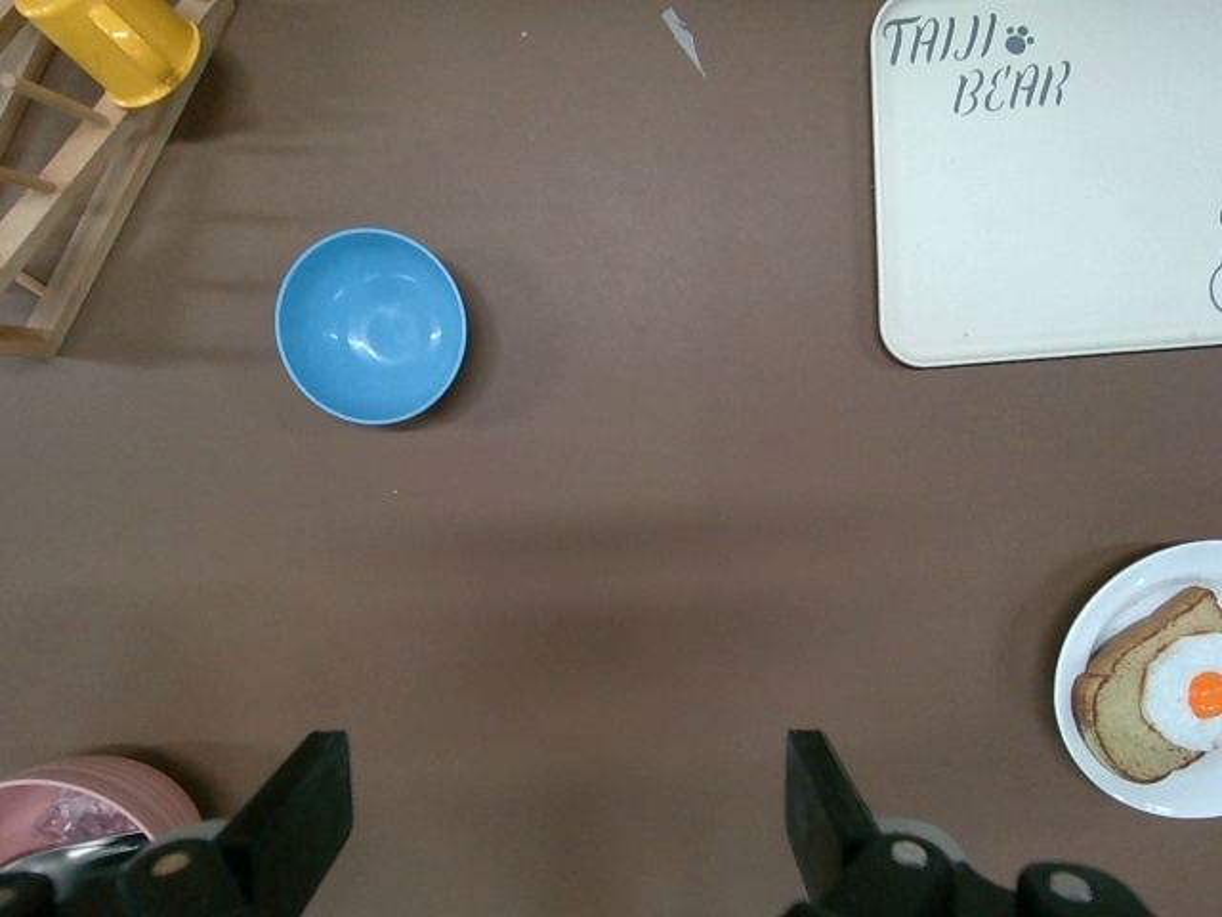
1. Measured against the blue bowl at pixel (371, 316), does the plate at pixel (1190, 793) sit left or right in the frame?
Right.
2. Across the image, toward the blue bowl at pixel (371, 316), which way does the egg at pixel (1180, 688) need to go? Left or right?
Left.
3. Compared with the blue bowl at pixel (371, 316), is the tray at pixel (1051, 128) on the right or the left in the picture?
Right.
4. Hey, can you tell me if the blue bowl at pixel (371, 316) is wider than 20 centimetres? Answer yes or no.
No.
